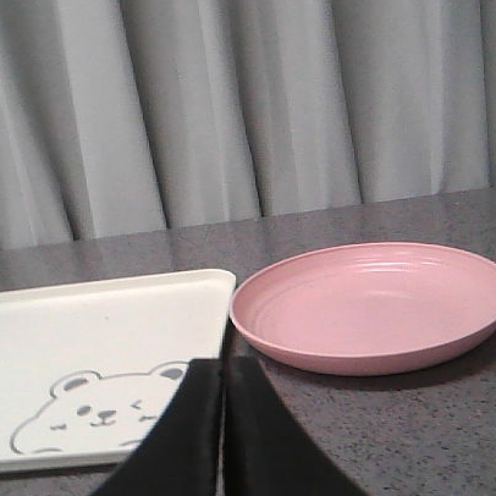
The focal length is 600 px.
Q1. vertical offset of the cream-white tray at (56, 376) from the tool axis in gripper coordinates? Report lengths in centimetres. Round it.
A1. Shift 17 cm down.

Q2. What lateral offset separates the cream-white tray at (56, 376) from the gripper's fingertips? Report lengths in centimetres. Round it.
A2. Looks like 12 cm to the left.

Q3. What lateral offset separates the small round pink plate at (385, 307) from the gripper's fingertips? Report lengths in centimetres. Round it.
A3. Looks like 12 cm to the right.

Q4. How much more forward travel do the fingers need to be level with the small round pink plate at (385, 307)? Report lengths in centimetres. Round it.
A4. 31 cm forward.

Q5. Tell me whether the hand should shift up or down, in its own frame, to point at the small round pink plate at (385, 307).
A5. It's down.

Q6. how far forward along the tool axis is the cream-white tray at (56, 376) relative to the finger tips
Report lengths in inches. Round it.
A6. 11 in from the fingertips.

